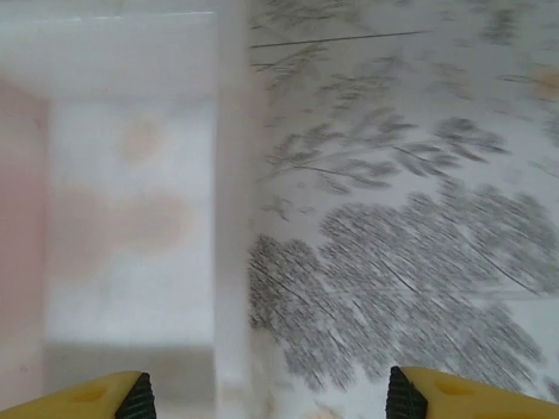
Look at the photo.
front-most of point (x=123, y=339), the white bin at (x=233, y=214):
The white bin at (x=233, y=214)
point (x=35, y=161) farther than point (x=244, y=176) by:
7.1 cm
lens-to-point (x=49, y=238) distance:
22.2 cm
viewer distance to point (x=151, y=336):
21.5 cm
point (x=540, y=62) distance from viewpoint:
21.3 cm
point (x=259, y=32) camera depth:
22.2 cm
